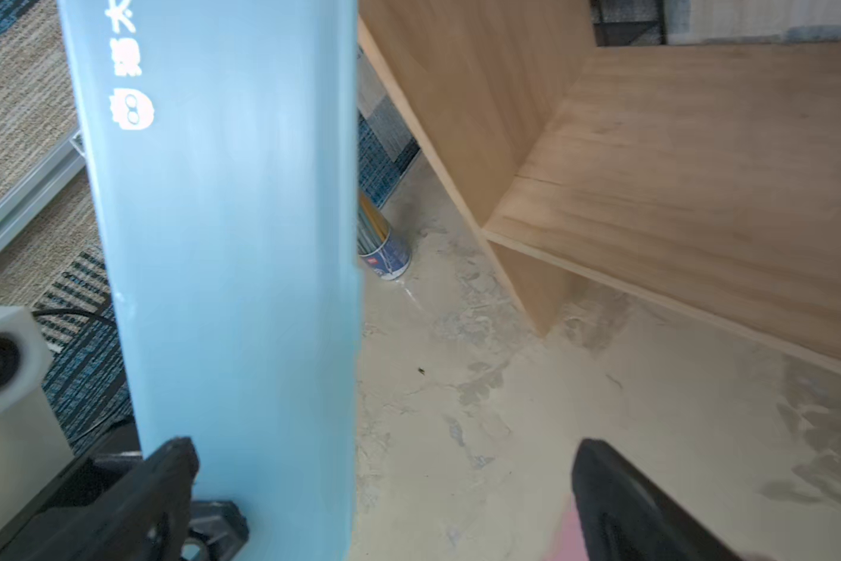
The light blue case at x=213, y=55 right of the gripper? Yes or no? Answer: No
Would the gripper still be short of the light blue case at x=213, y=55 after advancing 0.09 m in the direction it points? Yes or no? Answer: No
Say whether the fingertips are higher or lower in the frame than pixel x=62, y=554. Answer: Higher
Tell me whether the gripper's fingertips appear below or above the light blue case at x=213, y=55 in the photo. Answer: Below
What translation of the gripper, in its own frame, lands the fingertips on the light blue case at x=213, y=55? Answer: 0.043 m left; 0.081 m up; 0.046 m forward
